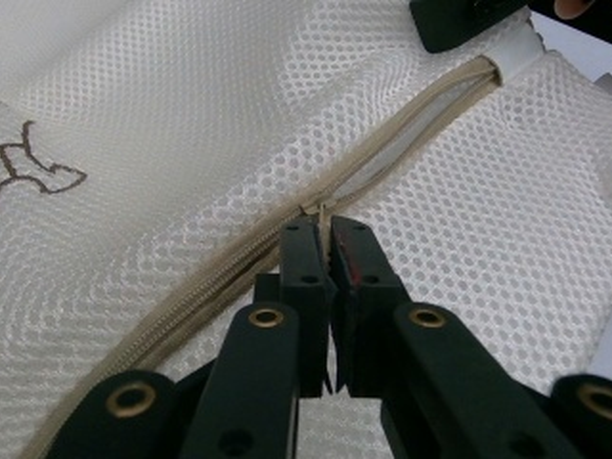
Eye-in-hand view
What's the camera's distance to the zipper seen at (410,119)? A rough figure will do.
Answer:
~14 centimeters
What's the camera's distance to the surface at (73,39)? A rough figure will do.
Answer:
~23 centimeters
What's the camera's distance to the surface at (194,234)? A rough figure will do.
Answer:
~11 centimeters
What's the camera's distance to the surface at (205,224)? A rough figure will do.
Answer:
~11 centimeters
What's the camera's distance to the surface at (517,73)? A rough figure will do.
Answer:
~17 centimeters
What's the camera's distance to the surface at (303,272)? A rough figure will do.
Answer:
~8 centimeters
